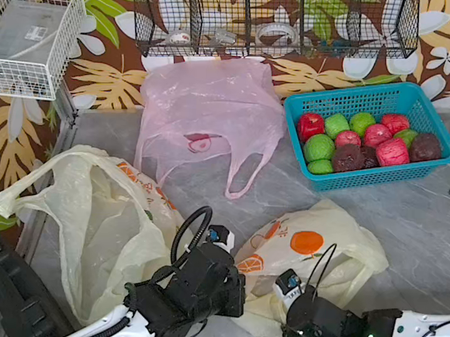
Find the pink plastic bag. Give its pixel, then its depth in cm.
(241, 102), 109.6 cm
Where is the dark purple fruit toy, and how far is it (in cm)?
(349, 156), 99.3 cm
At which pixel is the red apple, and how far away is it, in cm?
(309, 123), 111.2 cm
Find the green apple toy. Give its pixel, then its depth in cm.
(360, 122), 113.3 cm
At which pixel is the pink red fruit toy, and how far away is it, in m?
(347, 136), 1.089 m
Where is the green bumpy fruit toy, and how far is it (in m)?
(336, 124), 1.119 m
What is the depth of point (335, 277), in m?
0.892
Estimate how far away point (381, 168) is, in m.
1.014
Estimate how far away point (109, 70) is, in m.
1.155
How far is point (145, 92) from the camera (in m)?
1.093
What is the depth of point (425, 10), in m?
1.030
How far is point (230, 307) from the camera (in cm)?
74.9
